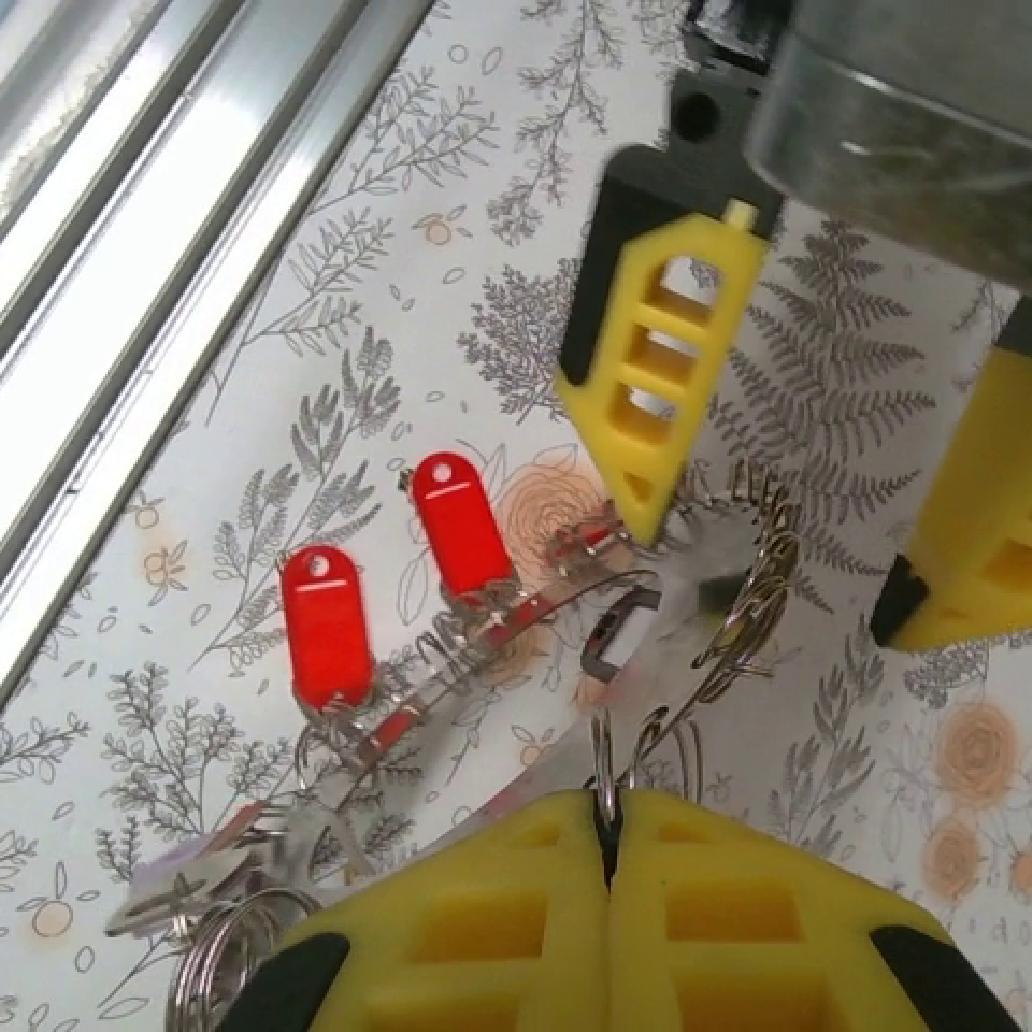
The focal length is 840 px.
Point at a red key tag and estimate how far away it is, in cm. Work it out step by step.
Location: (323, 607)
Endpoints: (314, 546), (337, 699)
Apparent size = sqrt((337 - 314)^2 + (699 - 546)^2) = 155 px
Real size ≈ 4.5 cm
Depth = focal length * real size / apparent size = 840 * 4.5 / 155 = 24.4 cm
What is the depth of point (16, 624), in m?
0.222
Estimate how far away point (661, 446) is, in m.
0.141
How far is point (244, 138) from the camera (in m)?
0.251
